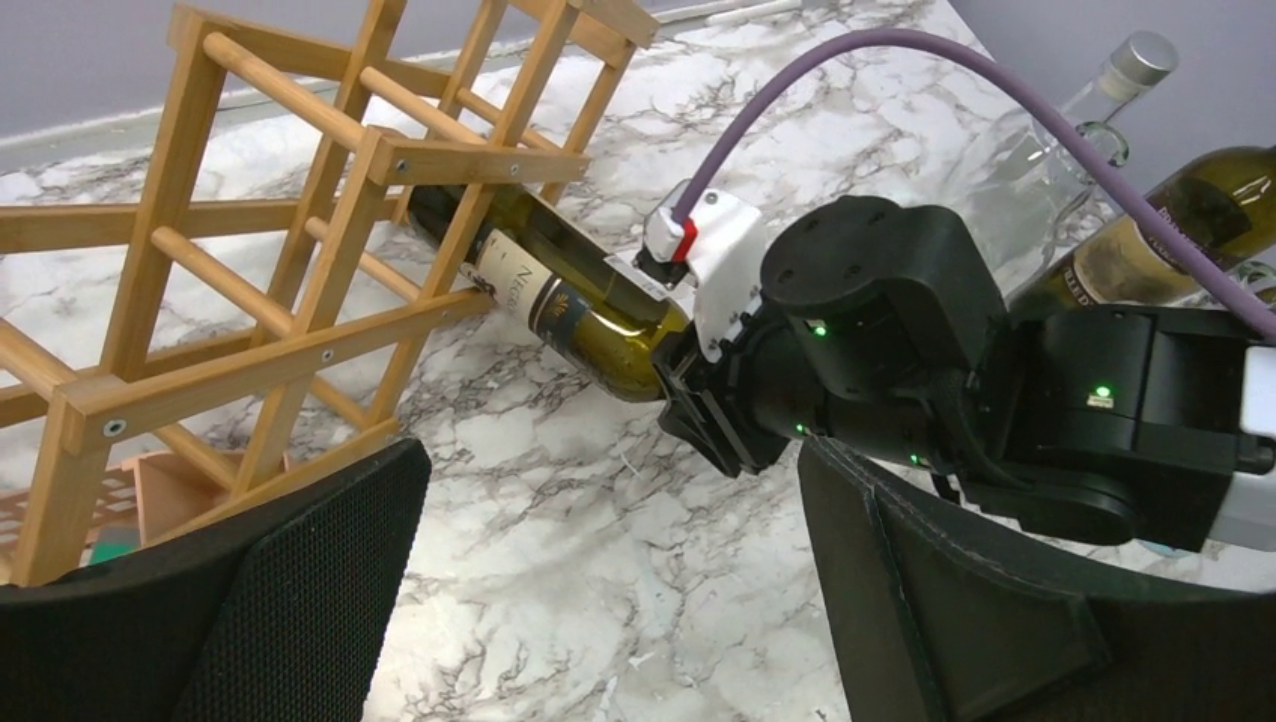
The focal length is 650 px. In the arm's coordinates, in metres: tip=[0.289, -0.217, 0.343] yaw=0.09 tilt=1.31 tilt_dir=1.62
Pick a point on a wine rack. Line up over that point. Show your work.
Wine rack: at (130, 397)
Where the gripper would land: (559, 599)
Offset right in the picture ≈ -0.166 m
Offset up in the picture ≈ 0.046 m
Picture right, in the arm's axes = (cos(yaw), sin(yaw)) = (cos(0.09), sin(0.09)) = (0.996, 0.090)
Picture up, in the arm's axes = (-sin(yaw), cos(yaw)) = (-0.090, 0.996)
Move = offset right · picture right + offset up · picture up = -0.166 · (0.996, 0.090) + 0.046 · (-0.090, 0.996) = (-0.169, 0.031) m
Goal = tip + move = (0.289, -0.217) + (-0.169, 0.031) = (0.120, -0.186) m
Distance to move = √((-0.169)² + 0.031²) = 0.172 m
Lined up to begin with (within 0.02 m)? 0.172 ≥ 0.02, so no
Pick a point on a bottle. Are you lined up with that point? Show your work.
Bottle: at (596, 309)
Where the gripper would land: (559, 599)
Offset right in the picture ≈ 0.011 m
Offset up in the picture ≈ 0.155 m
Picture right, in the arm's axes = (cos(yaw), sin(yaw)) = (cos(0.09), sin(0.09)) = (0.996, 0.090)
Picture up, in the arm's axes = (-sin(yaw), cos(yaw)) = (-0.090, 0.996)
Move = offset right · picture right + offset up · picture up = 0.011 · (0.996, 0.090) + 0.155 · (-0.090, 0.996) = (-0.003, 0.155) m
Goal = tip + move = (0.289, -0.217) + (-0.003, 0.155) = (0.286, -0.062) m
Distance to move = √((-0.003)² + 0.155²) = 0.155 m
Lined up (within 0.02 m)? 0.155 ≥ 0.02, so no
